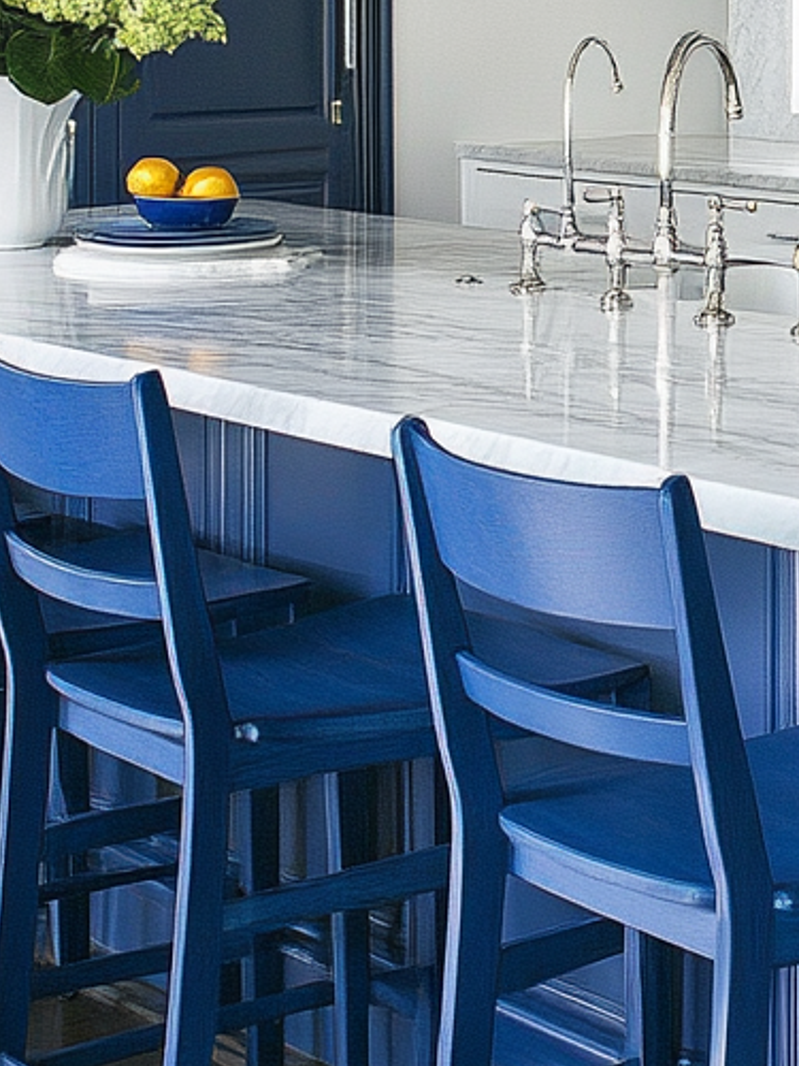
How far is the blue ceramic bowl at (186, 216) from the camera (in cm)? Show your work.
Edge pixels: (134, 203), (237, 205)
Real size ≈ 15.1 cm
Apparent size = √((237 - 134)² + (205 - 203)²) = 103 px
Focal length ≈ 2810 px
Depth = focal length × real size / apparent size = 2810 × 15.1 / 103 = 412.0 cm
